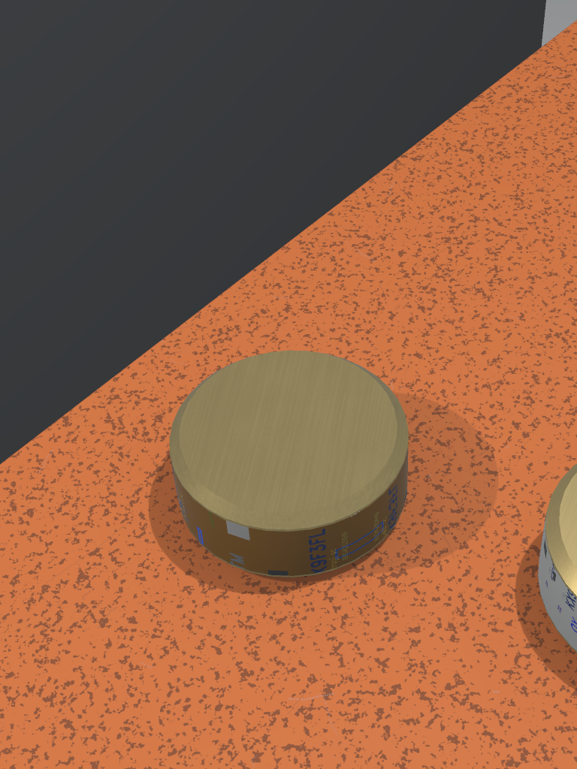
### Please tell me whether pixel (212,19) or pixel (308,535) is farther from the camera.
pixel (212,19)

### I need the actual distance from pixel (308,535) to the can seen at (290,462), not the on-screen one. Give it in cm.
2.7

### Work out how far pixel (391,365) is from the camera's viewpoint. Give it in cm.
51.0

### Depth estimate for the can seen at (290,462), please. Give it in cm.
43.1

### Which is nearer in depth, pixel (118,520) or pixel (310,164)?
pixel (118,520)

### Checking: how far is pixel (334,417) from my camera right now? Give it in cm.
44.4

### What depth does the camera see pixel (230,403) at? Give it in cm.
45.2

